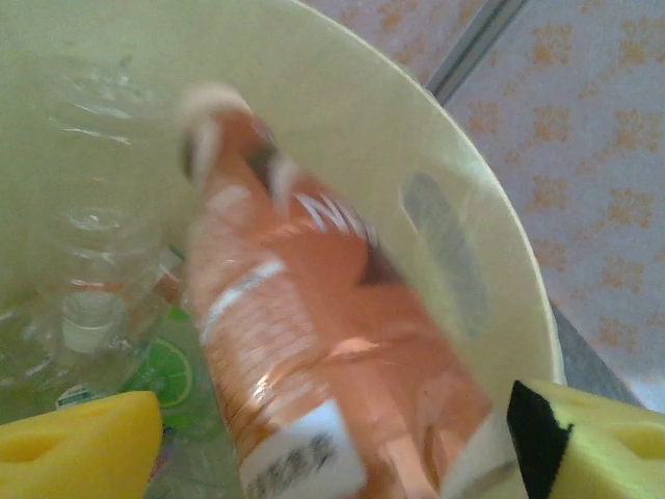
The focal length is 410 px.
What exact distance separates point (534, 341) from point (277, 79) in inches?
6.87

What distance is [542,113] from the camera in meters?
0.534

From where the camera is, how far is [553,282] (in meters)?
0.613

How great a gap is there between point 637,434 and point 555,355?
8.0cm

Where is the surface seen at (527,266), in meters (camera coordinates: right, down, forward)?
(0.080, 0.006, 0.163)

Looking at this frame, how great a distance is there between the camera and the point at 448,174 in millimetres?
196

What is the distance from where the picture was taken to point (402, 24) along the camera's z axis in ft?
1.402

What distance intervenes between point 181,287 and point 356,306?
223 mm

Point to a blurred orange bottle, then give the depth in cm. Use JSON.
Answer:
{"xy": [312, 343], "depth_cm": 10.7}

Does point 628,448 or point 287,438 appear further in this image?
point 287,438

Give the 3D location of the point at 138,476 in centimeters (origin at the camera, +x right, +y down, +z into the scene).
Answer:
(-4.1, 4.9, 8.8)

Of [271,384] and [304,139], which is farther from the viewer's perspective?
[304,139]

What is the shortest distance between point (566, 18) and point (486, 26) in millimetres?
89

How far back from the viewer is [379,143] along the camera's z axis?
0.712 ft

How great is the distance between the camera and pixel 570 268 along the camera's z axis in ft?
1.922

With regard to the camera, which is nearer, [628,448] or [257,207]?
[628,448]

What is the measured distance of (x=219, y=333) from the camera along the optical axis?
117 millimetres

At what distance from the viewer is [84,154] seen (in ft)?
0.749
